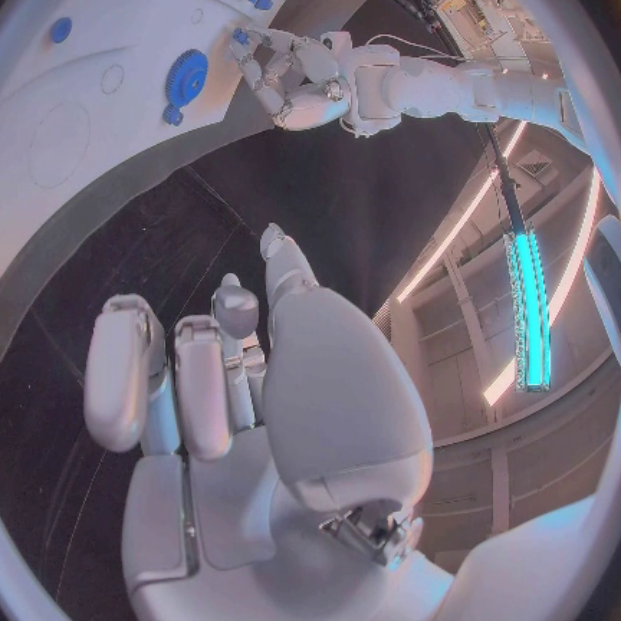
Q: Which has the larger distance to the camera, point 410,167 or point 224,101?
A: point 410,167
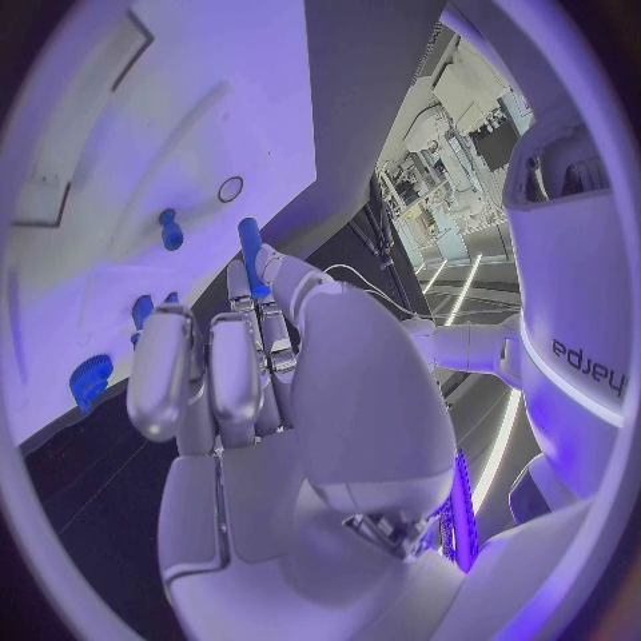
Q: Which has the larger distance to the camera, point 374,271 or point 279,122?
A: point 374,271
